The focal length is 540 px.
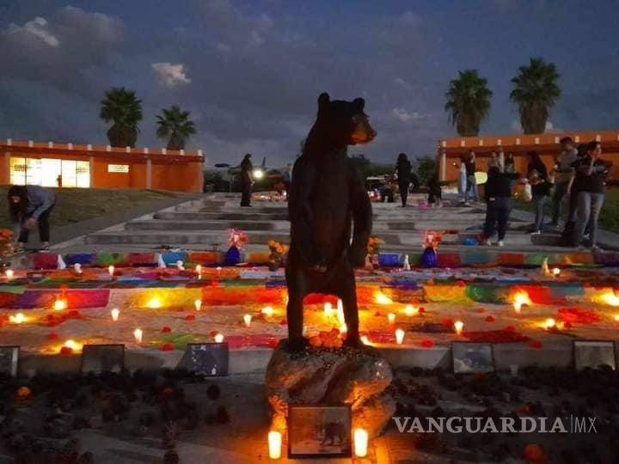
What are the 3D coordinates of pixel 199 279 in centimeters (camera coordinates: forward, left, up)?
(804, 163, -71)

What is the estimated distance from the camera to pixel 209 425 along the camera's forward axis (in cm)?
379

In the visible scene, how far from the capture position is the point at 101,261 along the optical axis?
9.84m

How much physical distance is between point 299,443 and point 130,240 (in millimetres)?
9967

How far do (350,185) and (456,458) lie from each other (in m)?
1.91

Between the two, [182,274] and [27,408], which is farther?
[182,274]

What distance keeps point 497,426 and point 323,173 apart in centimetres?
209

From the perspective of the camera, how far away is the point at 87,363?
4.43 meters

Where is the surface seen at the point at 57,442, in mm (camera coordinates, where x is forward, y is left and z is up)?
(3504, 1633, -1366)

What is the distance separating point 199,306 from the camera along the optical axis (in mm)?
6820

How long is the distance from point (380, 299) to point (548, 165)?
30.6 metres

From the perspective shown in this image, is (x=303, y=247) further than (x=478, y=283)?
No

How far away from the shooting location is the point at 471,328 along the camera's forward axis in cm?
583

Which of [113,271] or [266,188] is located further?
[266,188]

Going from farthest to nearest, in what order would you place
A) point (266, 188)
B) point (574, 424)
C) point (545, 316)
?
point (266, 188), point (545, 316), point (574, 424)

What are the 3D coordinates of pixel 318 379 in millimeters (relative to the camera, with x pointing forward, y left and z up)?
(3623, -60, -987)

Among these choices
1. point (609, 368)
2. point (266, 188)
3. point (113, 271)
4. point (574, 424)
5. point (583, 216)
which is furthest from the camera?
point (266, 188)

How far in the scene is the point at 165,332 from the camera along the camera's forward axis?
5.59 m

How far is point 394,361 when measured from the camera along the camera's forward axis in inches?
185

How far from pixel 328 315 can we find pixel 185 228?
28.4ft

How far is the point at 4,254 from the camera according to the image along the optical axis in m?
9.02

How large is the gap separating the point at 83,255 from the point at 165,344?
568 centimetres

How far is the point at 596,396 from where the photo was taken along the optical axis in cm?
401
